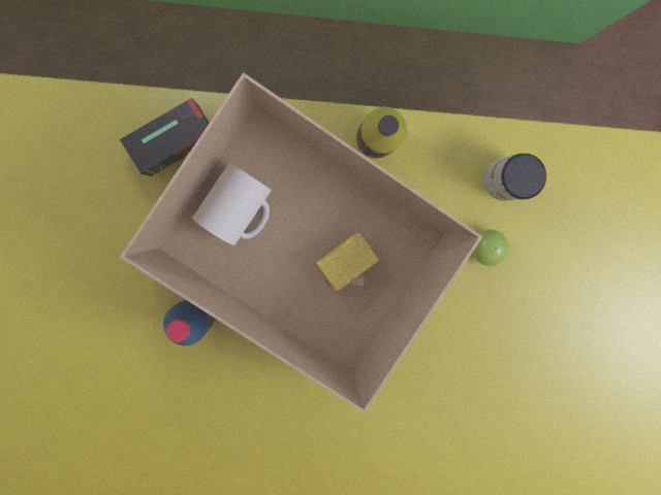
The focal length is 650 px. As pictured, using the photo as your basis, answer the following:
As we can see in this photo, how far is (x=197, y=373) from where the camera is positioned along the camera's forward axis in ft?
3.678

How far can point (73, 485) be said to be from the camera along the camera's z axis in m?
1.121

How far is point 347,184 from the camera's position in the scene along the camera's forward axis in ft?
3.651

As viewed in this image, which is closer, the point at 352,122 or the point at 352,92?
the point at 352,122

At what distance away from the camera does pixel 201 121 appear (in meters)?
1.029

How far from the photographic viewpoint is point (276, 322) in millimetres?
1119

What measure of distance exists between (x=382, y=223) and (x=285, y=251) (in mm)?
173

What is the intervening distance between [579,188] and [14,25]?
150.3 centimetres

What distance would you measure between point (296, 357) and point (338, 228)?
0.255 meters

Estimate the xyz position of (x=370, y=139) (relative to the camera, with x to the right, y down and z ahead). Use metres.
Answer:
(0.061, -0.165, 0.990)

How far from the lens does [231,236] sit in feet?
3.389

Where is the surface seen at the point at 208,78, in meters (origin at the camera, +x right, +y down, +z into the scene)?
(-0.333, -0.461, 1.788)

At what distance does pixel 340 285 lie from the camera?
1067mm

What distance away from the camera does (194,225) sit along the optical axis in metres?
1.105

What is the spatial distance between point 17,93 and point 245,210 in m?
0.430

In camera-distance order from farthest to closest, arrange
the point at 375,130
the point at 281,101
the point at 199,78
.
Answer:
the point at 199,78
the point at 375,130
the point at 281,101

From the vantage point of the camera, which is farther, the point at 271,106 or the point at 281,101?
the point at 271,106
